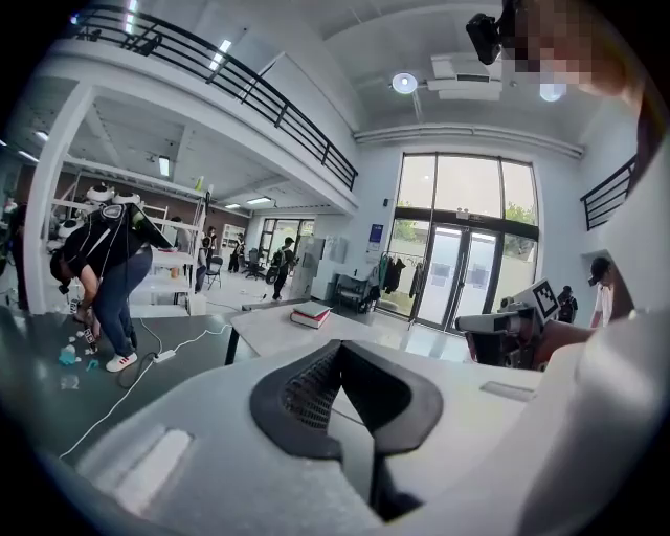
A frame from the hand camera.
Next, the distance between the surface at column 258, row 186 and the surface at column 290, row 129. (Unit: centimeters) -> 166.1 cm
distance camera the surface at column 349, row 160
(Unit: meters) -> 3.962 m
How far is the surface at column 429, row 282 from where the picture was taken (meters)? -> 3.373 m
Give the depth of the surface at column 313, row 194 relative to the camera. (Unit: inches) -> 122.1 in
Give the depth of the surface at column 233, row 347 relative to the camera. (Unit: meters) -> 0.667 m
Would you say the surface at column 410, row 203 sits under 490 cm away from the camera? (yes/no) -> Yes
